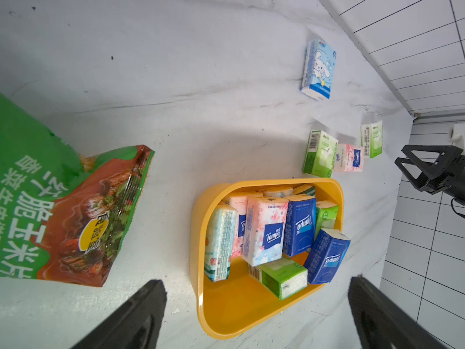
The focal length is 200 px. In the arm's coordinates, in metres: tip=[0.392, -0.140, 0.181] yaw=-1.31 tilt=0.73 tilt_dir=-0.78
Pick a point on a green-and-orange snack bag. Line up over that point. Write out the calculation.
Green-and-orange snack bag: pixel (39, 197)
Where the gripper would land: (164, 208)
Offset right in the image ≈ -0.085 m
Offset up in the image ≈ 0.036 m
Image right, in the arm's axes = (cos(yaw), sin(yaw)) = (cos(-1.31), sin(-1.31)) = (0.258, -0.966)
Image up, in the arm's axes = (-sin(yaw), cos(yaw)) = (0.966, 0.258)
Move = offset right · image right + offset up · image up = -0.085 · (0.258, -0.966) + 0.036 · (0.966, 0.258) = (0.013, 0.091) m
Target = tip + move = (0.392, -0.140) + (0.013, 0.091) = (0.405, -0.049) m
Length of the move = √(0.013² + 0.091²) = 0.092 m
Lined up before the move (within 0.02 m)? 0.092 ≥ 0.02, so no
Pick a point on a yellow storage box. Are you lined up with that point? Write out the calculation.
Yellow storage box: pixel (235, 309)
Where the gripper would land: (164, 208)
Offset right in the image ≈ 0.066 m
Offset up in the image ≈ -0.122 m
Image right, in the arm's axes = (cos(yaw), sin(yaw)) = (cos(-1.31), sin(-1.31)) = (0.258, -0.966)
Image up, in the arm's axes = (-sin(yaw), cos(yaw)) = (0.966, 0.258)
Move = offset right · image right + offset up · image up = 0.066 · (0.258, -0.966) + (-0.122) · (0.966, 0.258) = (-0.101, -0.095) m
Target = tip + move = (0.392, -0.140) + (-0.101, -0.095) = (0.291, -0.235) m
Length of the move = √((-0.101)² + (-0.095)²) = 0.139 m
Lined up (within 0.02 m)? 0.139 ≥ 0.02, so no
